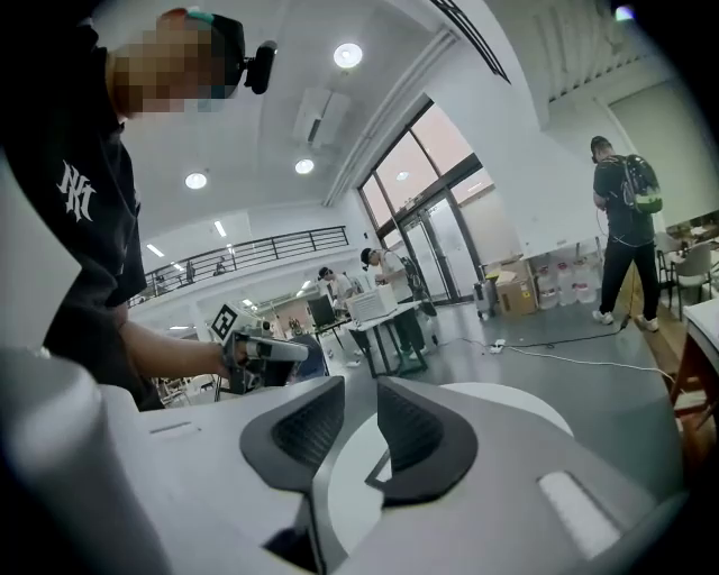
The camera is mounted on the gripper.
What's the depth to point x=508, y=213?
A. 122 cm
B. 362 cm
C. 211 cm
Answer: C
Estimate how far from the lens point x=507, y=261 is.
A. 214 cm
B. 338 cm
Answer: A
Which one is more distant from the lens: point x=296, y=245 or point x=456, y=160?
A. point x=456, y=160
B. point x=296, y=245
Answer: B
Estimate the camera's range to point x=242, y=362.
A. 25 cm
B. 51 cm
Answer: A
How far away does point x=334, y=201 sit from the point where this was shot?
A. 355 cm
B. 584 cm
C. 961 cm
Answer: B
what is distance of point x=483, y=227 to the camera
A. 490 cm
B. 277 cm
C. 868 cm
Answer: B
